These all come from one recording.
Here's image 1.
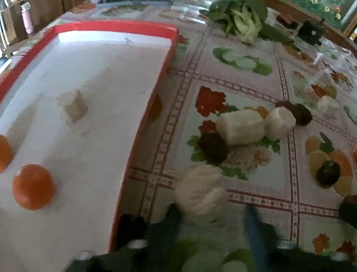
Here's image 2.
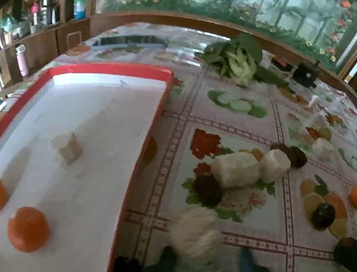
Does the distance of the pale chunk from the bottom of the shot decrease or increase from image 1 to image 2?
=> Decrease
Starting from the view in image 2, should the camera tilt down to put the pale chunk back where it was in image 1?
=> Yes
